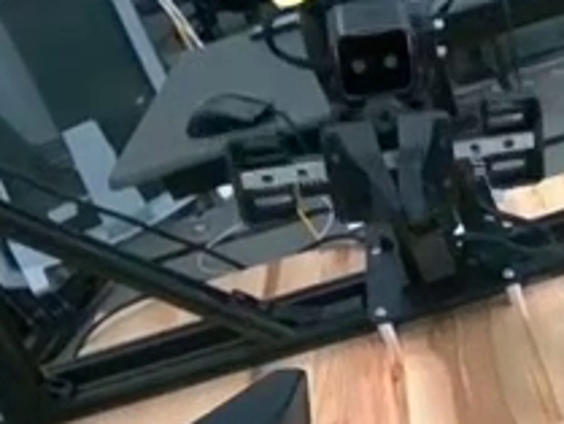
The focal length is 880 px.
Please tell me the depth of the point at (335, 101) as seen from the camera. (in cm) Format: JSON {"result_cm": 53}
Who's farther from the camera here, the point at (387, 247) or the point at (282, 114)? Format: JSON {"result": "point at (282, 114)"}
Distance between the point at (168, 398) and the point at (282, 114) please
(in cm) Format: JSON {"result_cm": 45}
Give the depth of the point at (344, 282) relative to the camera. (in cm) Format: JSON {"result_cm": 77}
